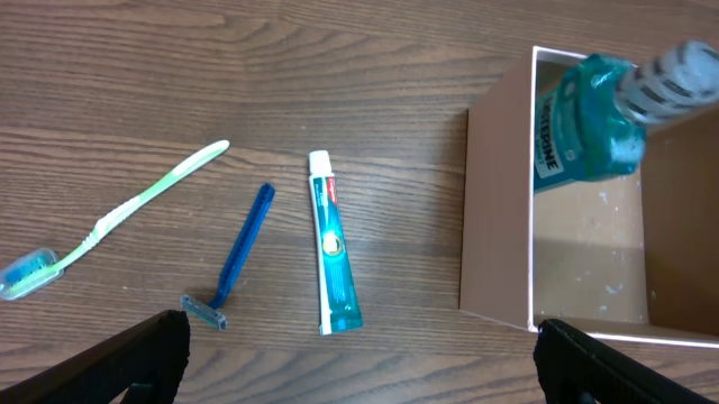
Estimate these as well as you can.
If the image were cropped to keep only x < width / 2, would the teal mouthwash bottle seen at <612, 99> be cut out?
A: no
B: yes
B
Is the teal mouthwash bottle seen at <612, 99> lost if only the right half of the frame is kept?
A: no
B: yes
A
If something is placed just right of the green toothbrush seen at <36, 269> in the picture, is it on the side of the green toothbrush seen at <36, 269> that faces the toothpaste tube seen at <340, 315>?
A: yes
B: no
A
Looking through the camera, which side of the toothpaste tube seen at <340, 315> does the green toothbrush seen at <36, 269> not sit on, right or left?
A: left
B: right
B
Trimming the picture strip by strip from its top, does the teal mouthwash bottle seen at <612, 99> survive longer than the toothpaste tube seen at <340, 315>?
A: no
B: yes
A
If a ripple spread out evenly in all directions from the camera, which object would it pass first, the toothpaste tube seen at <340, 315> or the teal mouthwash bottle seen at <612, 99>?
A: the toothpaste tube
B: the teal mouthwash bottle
B
